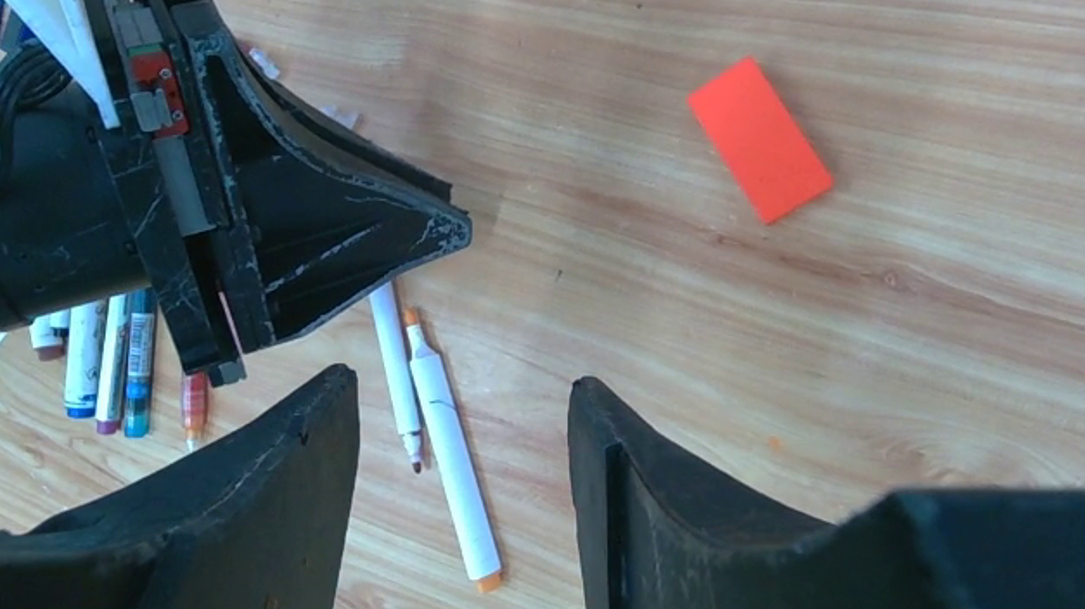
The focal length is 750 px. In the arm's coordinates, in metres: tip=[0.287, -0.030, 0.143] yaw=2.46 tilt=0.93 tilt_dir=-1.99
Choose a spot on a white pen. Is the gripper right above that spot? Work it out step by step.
White pen: at (430, 374)
Where the gripper would land: (599, 349)
Offset right in the picture ≈ -0.066 m
Offset up in the picture ≈ -0.011 m
Picture right, in the arm's axes = (cos(yaw), sin(yaw)) = (cos(2.46), sin(2.46)) = (-0.777, 0.630)
Picture up, in the arm's axes = (-sin(yaw), cos(yaw)) = (-0.630, -0.777)
Move = offset right × picture right + offset up × picture up = -0.066 × (-0.777, 0.630) + (-0.011) × (-0.630, -0.777) = (0.058, -0.033) m
Goal = tip + move = (0.287, -0.030) + (0.058, -0.033) = (0.345, -0.063) m
Length of the move = √(0.058² + (-0.033)²) = 0.067 m
Lined up (within 0.02 m)? 0.067 ≥ 0.02, so no
